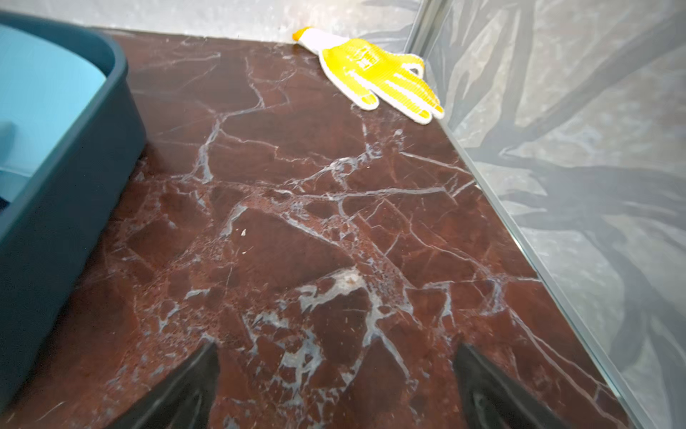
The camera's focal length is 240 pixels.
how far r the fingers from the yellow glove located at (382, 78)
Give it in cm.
32.8
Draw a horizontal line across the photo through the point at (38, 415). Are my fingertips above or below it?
above
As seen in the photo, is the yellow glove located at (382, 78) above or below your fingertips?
above
